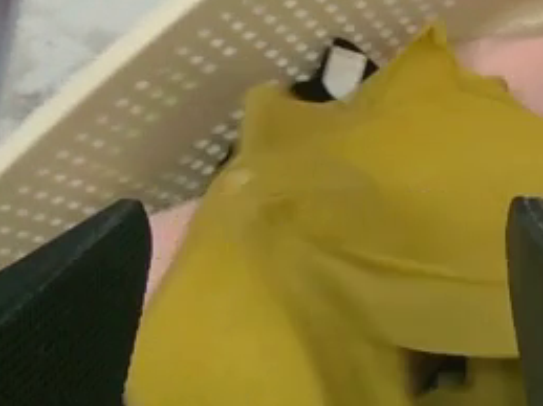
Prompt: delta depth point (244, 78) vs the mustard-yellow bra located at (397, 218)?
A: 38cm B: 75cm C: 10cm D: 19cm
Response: C

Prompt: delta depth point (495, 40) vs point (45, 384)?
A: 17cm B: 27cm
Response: B

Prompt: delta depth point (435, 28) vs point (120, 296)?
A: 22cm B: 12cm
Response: A

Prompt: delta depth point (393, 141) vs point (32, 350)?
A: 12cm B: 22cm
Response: B

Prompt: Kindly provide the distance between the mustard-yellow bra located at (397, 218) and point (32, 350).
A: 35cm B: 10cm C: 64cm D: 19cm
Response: D

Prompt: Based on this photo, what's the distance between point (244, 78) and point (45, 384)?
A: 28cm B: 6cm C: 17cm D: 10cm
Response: A

